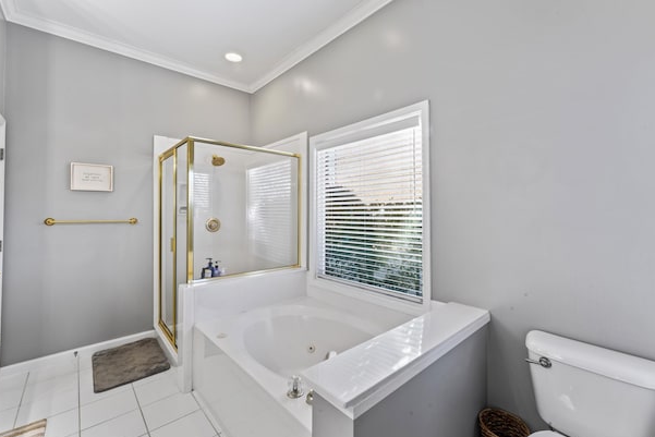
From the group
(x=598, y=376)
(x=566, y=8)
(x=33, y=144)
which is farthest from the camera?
(x=33, y=144)

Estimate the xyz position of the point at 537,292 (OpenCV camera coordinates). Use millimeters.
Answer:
(987, 347, 1342)

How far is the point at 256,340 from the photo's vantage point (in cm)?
207

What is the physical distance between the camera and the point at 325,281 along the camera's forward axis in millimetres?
2480

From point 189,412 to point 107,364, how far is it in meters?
1.03

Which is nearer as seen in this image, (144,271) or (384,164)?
(384,164)

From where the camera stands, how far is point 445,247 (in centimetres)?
167

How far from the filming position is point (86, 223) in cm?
250

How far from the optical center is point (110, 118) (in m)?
2.59

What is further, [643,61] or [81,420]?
[81,420]

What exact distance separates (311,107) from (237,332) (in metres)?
1.89

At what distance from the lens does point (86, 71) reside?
2.49 meters

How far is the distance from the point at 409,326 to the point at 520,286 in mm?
582

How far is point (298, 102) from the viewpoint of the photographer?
2.69 metres

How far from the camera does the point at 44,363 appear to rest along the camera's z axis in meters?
2.34

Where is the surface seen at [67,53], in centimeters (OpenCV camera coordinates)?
(-212, -134, 241)

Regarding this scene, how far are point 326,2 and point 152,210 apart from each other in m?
2.34

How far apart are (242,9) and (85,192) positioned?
77.2 inches

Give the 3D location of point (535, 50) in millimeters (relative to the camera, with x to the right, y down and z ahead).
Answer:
(974, -785, 1325)

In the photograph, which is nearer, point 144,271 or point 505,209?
point 505,209

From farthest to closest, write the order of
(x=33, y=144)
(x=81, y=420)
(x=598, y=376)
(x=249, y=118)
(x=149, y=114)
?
(x=249, y=118), (x=149, y=114), (x=33, y=144), (x=81, y=420), (x=598, y=376)

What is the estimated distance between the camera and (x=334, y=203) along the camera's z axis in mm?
2434

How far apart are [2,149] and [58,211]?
0.53 meters
